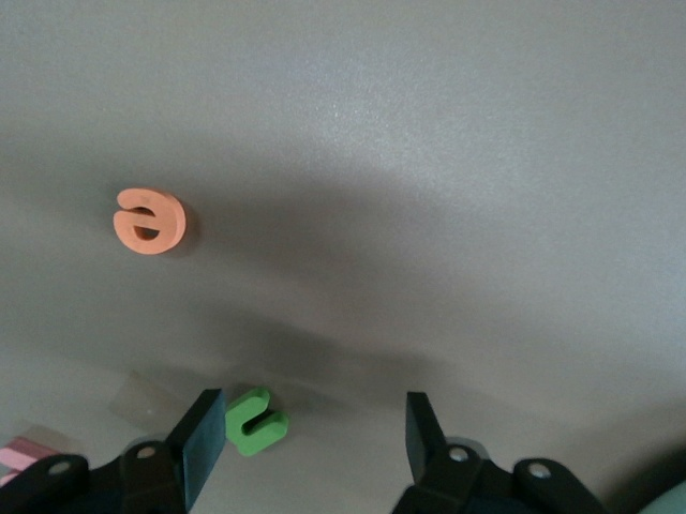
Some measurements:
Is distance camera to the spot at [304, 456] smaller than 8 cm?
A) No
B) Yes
A) No
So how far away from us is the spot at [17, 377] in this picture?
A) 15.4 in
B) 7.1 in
B) 7.1 in
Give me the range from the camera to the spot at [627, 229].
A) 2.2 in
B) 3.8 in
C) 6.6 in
C) 6.6 in
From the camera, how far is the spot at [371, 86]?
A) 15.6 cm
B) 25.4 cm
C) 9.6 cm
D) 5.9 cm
A) 15.6 cm
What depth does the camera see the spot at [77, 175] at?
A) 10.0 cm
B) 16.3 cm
B) 16.3 cm
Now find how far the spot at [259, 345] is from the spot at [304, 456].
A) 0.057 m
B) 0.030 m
A) 0.057 m
